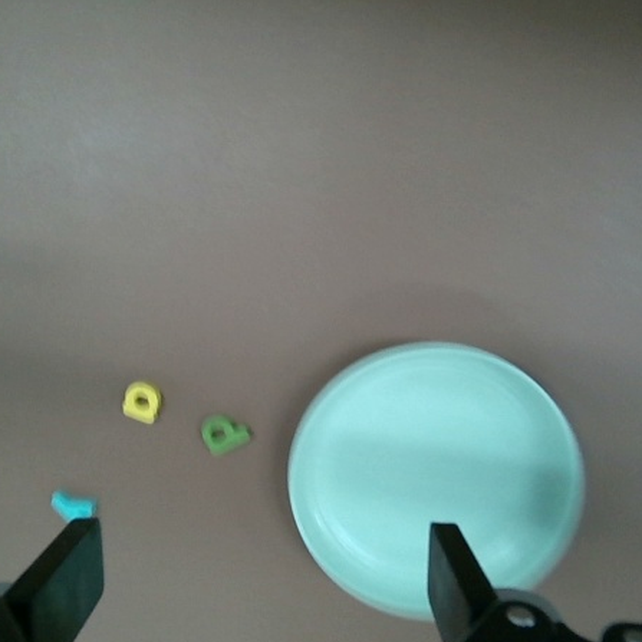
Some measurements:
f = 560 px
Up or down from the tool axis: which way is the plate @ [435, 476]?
down
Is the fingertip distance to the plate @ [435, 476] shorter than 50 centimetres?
yes
